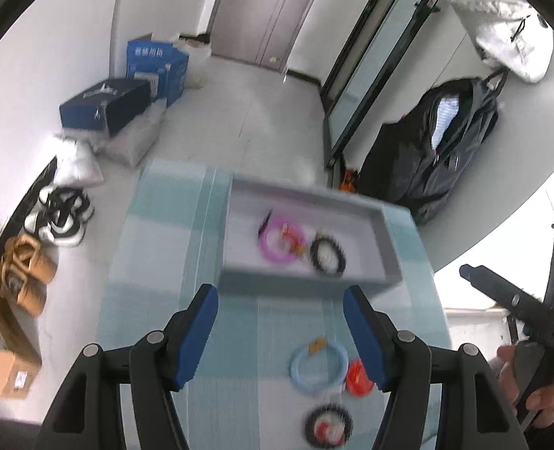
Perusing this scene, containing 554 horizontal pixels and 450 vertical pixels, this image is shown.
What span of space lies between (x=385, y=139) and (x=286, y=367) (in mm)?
597

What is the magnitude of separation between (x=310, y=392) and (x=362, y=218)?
0.206 metres

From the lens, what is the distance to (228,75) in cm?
158.3

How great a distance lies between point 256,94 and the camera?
58.36 inches

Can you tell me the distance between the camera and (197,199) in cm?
26.4

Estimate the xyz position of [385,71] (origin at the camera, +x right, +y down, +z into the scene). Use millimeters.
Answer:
(416, -599, 712)

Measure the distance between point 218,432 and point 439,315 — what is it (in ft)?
1.090

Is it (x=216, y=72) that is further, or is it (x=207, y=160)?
(x=216, y=72)

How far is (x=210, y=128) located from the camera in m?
1.074

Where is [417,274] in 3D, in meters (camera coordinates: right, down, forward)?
(0.215, 0.074, 0.314)

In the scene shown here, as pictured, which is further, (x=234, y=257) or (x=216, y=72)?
(x=216, y=72)

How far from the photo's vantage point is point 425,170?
0.448 meters

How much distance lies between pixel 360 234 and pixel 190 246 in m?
0.205

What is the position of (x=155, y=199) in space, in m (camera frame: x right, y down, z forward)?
(-0.138, -0.030, 0.243)

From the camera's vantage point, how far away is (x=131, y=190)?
71.2 centimetres

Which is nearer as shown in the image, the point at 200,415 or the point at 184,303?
the point at 200,415

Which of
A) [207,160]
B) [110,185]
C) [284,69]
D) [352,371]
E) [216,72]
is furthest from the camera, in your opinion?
[284,69]

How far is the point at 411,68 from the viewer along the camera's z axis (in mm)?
665

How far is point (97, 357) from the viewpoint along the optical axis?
0.177ft

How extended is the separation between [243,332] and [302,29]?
238.7cm

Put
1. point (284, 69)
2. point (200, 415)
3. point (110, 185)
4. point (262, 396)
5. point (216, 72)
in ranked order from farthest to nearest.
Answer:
point (284, 69) → point (216, 72) → point (110, 185) → point (262, 396) → point (200, 415)

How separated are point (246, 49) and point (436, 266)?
2341 millimetres

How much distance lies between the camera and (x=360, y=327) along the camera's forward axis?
0.085 metres
